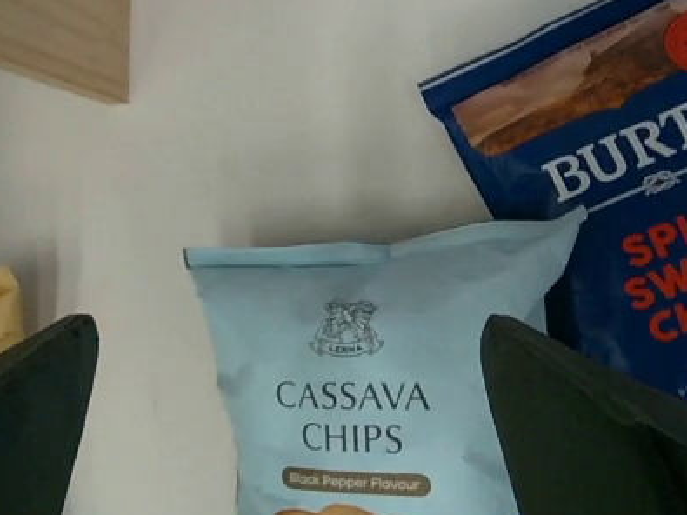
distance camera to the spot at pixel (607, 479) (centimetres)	9.5
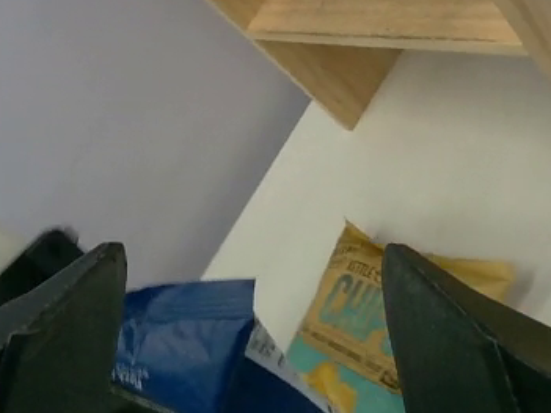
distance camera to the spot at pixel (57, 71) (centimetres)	75.4
